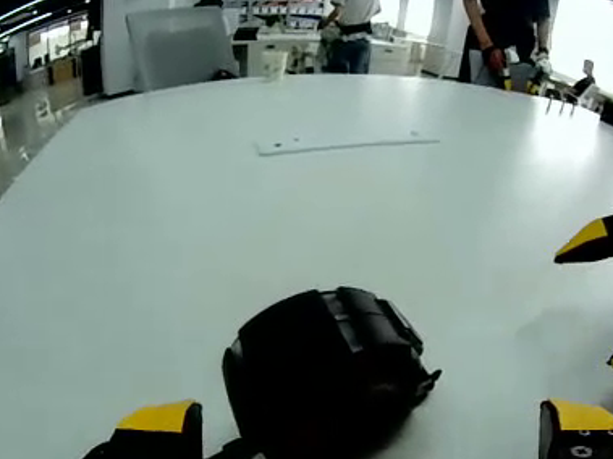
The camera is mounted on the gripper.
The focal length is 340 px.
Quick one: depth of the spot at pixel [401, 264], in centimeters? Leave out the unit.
27.4
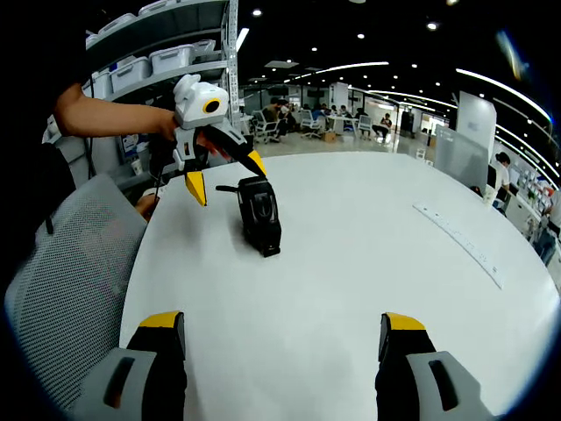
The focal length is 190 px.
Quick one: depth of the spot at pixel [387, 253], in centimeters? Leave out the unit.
23.1
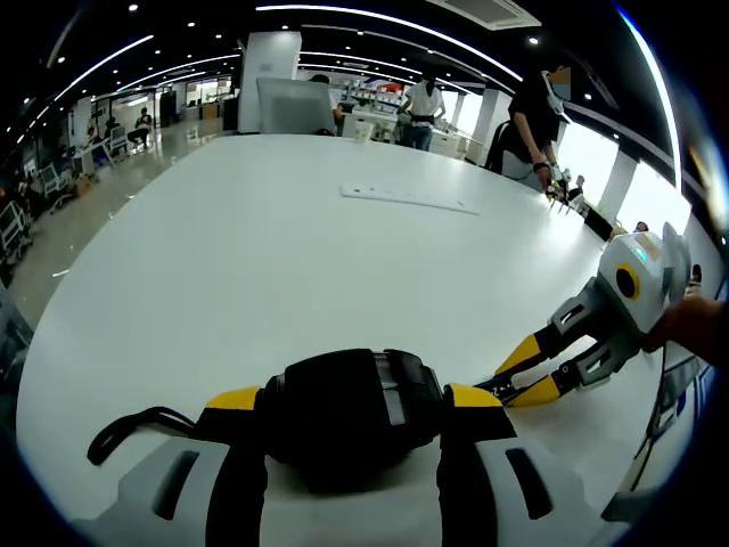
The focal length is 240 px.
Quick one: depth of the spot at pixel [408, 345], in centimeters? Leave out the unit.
19.6
